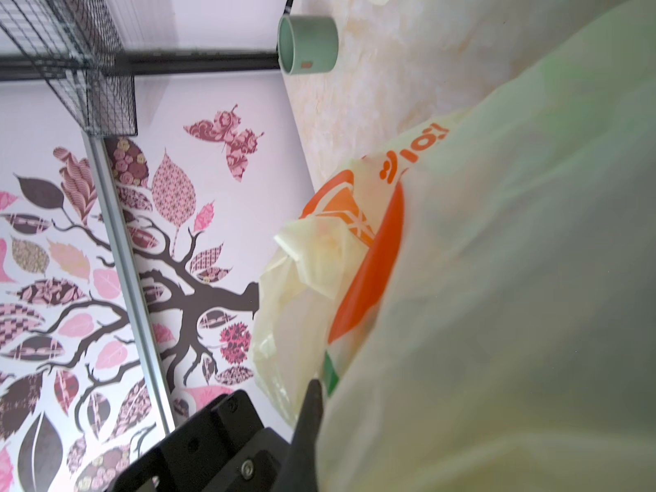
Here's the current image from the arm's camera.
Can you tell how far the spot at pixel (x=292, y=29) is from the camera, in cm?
around 41.3 cm
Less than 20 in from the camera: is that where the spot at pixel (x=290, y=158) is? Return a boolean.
false
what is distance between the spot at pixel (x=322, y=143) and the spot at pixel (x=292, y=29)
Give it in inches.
around 8.4 in
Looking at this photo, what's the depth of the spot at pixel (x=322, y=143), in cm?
around 59.5 cm
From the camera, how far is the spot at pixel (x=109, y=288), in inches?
around 22.1 in
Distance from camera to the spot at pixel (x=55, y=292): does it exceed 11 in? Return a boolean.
true
